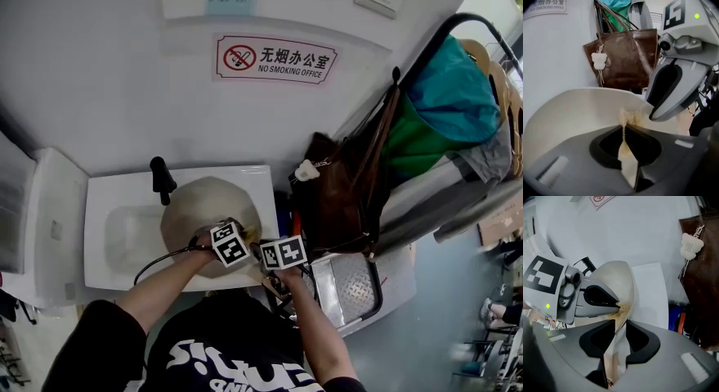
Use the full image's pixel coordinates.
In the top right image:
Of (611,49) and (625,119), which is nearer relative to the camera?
(625,119)

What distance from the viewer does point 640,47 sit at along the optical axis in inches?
7.19

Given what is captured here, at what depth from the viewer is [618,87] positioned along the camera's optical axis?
32.0cm

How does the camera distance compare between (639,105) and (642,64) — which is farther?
(642,64)

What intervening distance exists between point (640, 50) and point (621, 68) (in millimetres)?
113

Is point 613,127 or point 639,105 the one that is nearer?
point 613,127

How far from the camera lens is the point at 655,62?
0.709ft

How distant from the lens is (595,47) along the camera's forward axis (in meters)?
0.22

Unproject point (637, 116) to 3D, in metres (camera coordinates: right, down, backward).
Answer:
(0.036, 0.039, -0.118)

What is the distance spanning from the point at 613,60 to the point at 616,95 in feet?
0.71

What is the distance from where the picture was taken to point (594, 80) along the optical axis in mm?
332

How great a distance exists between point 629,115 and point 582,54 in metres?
0.34

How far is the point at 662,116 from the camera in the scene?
0.07m

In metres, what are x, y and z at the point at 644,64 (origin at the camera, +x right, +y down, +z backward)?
(0.105, -0.149, -0.221)

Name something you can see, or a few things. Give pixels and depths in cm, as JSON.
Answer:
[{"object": "brown bag", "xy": [625, 57], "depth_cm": 22.2}]

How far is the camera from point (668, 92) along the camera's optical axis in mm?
63

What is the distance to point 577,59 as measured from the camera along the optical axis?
0.656ft

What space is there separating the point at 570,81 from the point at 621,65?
0.24m
